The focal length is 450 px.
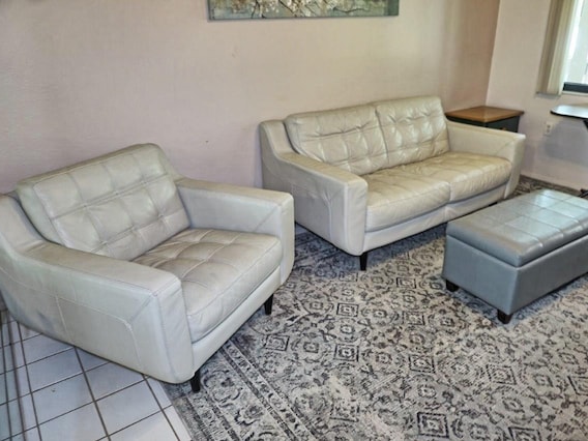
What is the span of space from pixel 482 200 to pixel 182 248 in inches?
85.5

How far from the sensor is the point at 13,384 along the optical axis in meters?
1.99

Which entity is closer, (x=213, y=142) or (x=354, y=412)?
(x=354, y=412)

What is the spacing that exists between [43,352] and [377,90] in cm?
282

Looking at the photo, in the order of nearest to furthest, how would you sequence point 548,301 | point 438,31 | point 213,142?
point 548,301, point 213,142, point 438,31

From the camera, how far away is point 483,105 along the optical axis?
4.34 meters

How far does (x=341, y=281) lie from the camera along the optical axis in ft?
8.75

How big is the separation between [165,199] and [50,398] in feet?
3.36

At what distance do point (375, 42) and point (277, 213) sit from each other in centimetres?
188

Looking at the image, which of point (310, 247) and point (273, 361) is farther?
point (310, 247)

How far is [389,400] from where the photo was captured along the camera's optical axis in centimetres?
181

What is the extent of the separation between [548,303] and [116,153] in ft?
7.91

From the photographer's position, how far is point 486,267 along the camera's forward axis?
87.8 inches

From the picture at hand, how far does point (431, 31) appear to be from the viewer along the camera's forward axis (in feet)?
11.9

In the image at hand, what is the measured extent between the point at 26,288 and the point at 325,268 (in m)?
1.60

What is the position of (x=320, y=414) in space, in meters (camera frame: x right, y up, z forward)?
(0.10, -0.76, 1.76)

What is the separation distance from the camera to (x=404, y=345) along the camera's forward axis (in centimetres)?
212

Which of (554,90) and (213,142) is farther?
(554,90)

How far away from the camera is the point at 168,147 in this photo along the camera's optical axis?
8.85 ft

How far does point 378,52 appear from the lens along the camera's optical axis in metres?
3.40

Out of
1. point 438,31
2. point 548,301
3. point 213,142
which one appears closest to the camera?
point 548,301

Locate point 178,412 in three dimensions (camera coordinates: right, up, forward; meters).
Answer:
(-0.46, -0.77, 1.81)

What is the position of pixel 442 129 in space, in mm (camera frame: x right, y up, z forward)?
(1199, 731, 3583)
